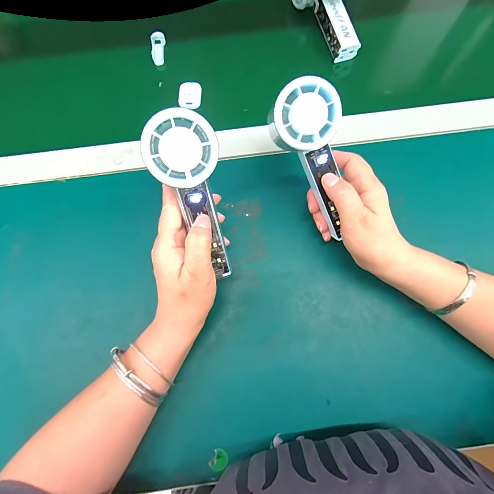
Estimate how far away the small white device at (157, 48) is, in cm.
41.6
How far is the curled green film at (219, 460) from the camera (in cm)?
28.9
